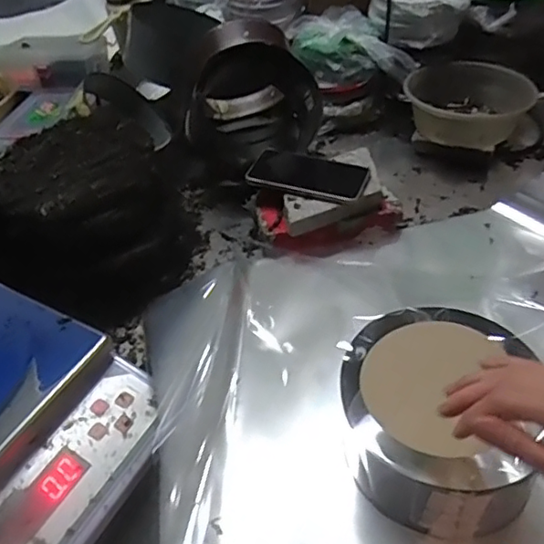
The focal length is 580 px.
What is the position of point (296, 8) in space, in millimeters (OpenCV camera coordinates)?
(44, -478, 1032)

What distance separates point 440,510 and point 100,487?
31.0cm

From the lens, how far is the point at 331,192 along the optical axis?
0.777m

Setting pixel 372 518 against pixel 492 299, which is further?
pixel 492 299

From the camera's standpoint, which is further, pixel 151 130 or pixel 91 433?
pixel 151 130

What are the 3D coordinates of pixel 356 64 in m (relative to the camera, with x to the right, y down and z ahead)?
(0.142, -0.349, 0.958)

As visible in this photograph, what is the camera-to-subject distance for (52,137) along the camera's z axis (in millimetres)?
790

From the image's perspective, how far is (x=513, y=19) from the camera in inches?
36.96

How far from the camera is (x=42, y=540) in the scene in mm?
514

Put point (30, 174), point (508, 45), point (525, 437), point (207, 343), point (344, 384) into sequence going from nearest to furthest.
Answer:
point (525, 437) < point (344, 384) < point (207, 343) < point (30, 174) < point (508, 45)

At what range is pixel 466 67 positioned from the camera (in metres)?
0.947

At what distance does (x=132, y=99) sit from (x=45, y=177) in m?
0.338

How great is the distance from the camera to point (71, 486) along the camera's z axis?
21.53 inches

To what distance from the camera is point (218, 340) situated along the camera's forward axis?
667 mm

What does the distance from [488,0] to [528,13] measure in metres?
0.086

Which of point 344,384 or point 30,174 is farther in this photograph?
point 30,174

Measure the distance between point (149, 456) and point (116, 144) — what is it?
0.395 metres

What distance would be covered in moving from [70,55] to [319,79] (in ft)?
1.566

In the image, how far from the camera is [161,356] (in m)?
0.658

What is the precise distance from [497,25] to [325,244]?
494mm

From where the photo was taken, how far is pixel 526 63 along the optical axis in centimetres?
103.4

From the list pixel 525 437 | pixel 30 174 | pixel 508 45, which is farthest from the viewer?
pixel 508 45

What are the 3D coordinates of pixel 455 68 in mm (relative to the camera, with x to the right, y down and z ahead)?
(306, -340, 953)
